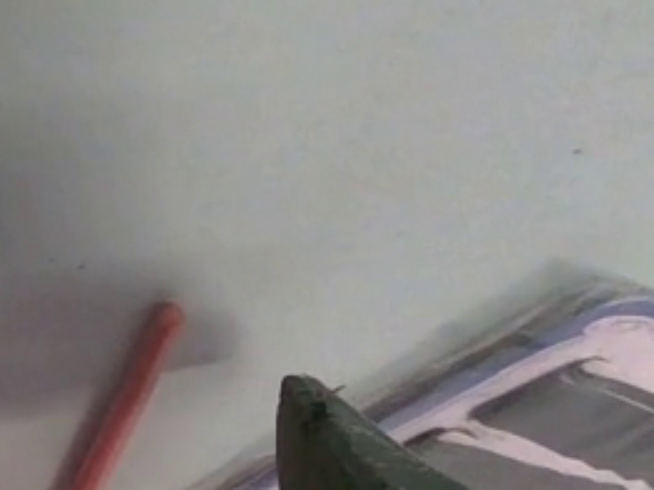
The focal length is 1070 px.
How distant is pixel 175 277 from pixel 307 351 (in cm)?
2.7

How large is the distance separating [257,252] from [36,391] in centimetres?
5.8

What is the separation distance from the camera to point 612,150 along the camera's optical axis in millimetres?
127

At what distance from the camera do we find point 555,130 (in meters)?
0.124

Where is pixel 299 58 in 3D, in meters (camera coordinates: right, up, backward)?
(-0.003, 0.020, -0.114)

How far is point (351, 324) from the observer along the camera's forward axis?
15.8 centimetres

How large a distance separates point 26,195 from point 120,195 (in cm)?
1.2

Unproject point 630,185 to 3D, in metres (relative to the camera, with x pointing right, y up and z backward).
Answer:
(0.033, 0.007, -0.131)

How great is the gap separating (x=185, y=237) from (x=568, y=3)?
0.184ft

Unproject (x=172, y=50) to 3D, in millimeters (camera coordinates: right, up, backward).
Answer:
(-17, 21, -113)

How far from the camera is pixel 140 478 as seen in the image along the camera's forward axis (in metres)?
0.205

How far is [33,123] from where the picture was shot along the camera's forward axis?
0.400 ft

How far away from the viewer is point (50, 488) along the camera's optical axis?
212mm

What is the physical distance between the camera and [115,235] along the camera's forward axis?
0.140 metres

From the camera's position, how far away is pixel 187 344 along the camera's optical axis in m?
0.163

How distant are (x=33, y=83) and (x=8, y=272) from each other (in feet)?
0.132

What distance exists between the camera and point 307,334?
16.0 centimetres

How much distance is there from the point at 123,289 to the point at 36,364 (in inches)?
1.16
